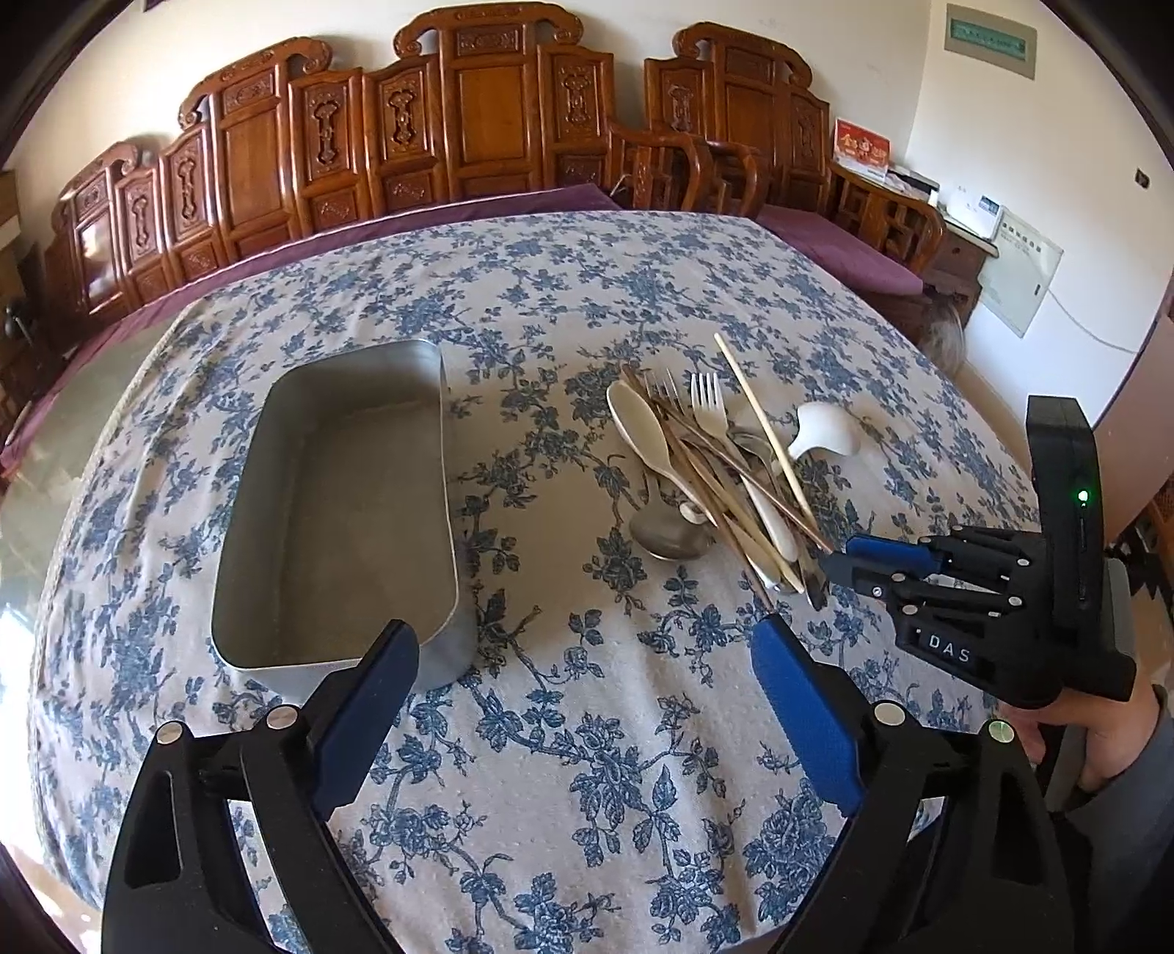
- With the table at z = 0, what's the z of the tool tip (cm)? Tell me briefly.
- To bring its tips level with the table, the hand must descend 8.5 cm.
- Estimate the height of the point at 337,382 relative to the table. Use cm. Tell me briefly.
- Measured up from the table, the point at 337,382 is at 3.4 cm.
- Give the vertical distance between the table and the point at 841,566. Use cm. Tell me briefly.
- Measured up from the table, the point at 841,566 is at 2.5 cm.
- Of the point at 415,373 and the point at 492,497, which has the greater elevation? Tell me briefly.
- Of the point at 415,373 and the point at 492,497, the point at 415,373 is higher.
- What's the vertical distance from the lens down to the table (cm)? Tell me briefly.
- The camera is 20.9 cm above the table.
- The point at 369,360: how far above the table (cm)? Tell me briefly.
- Measured up from the table, the point at 369,360 is at 4.6 cm.
